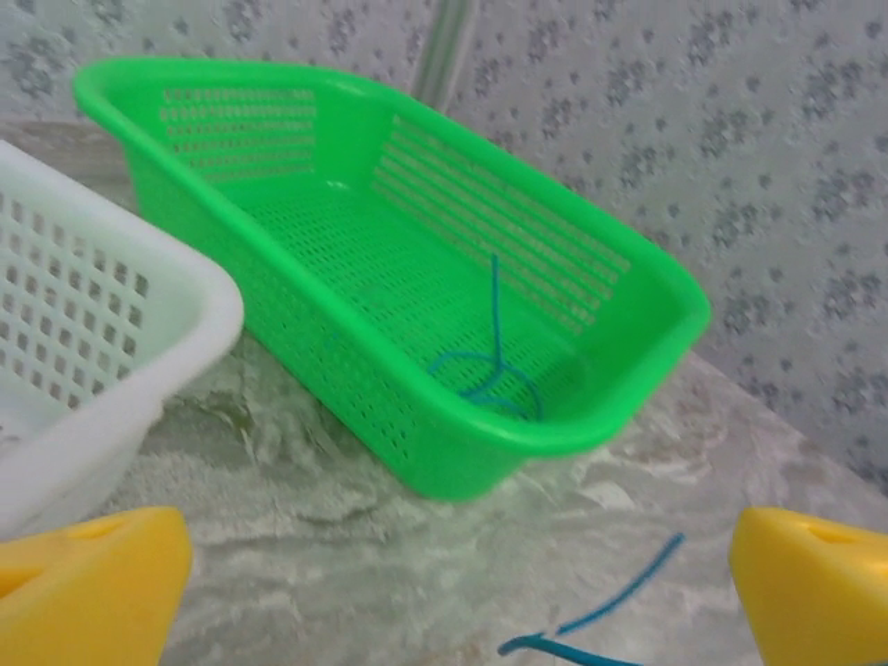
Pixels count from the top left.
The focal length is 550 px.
Q: Where does the green basket at pixel column 333, row 375 sit laterally compared with the fingertips? Give it in cm.
A: It's 6.1cm left.
Q: how far do the fingers have to go forward to get to the green basket at pixel column 333, row 375
Give it in cm.
A: 16.4cm more.
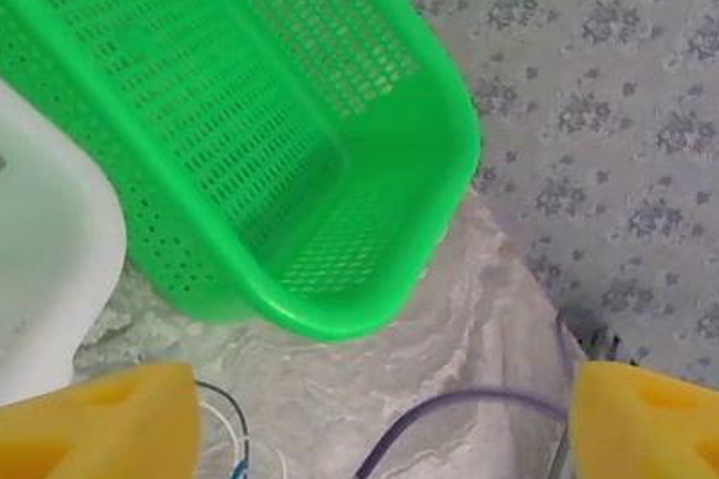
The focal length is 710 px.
Q: Where does the green basket at pixel column 331, row 306 sit laterally compared with the fingertips? Give it in cm.
A: It's 2.2cm left.
Q: how far do the fingers have to go forward to get to the green basket at pixel column 331, row 306
Give it in cm.
A: 18.0cm more.
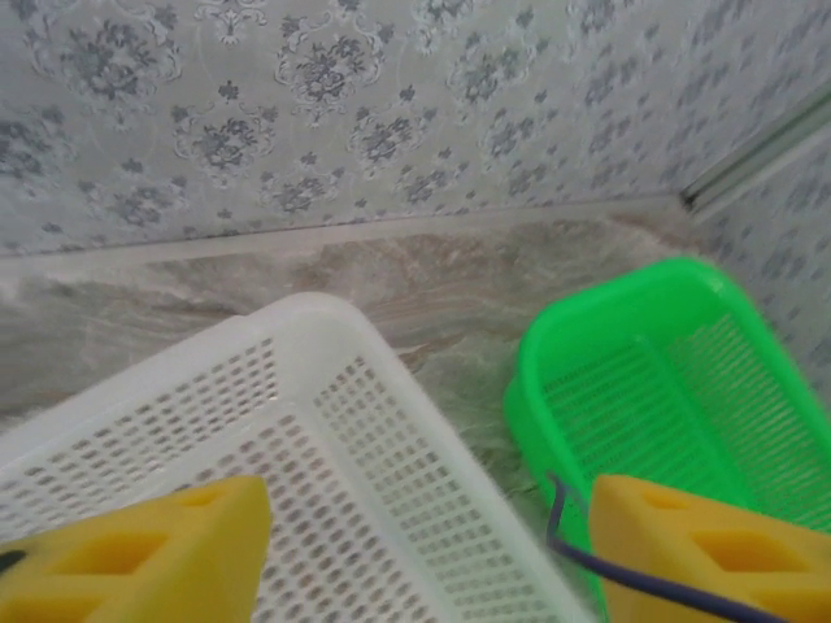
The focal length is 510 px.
Q: Where does the green basket at pixel column 533, row 377 sit laterally compared with the fingertips? Give it in cm.
A: It's 7.2cm right.
Q: how far do the fingers have to go forward to get to the green basket at pixel column 533, row 377
Give it in cm.
A: 22.6cm more.
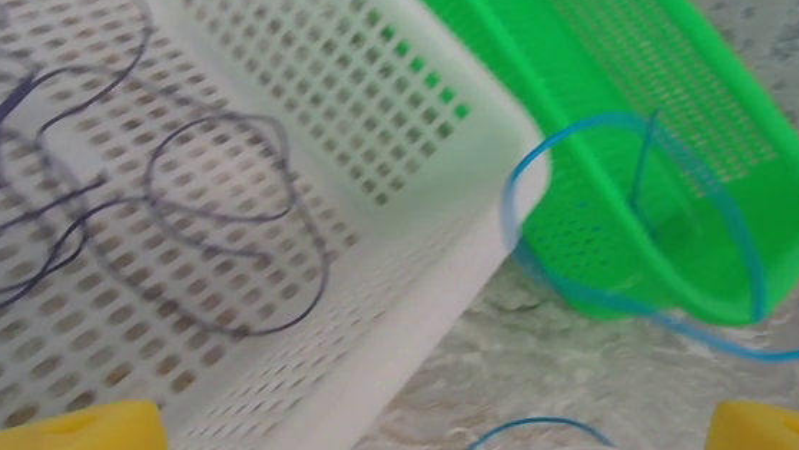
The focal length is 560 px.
Q: Where does the green basket at pixel column 776, row 162 sit laterally compared with the fingertips? Give it in cm.
A: It's 27.1cm right.
Q: how far do the fingers have to go forward to get to the green basket at pixel column 776, row 162
Give it in cm.
A: 35.1cm more.
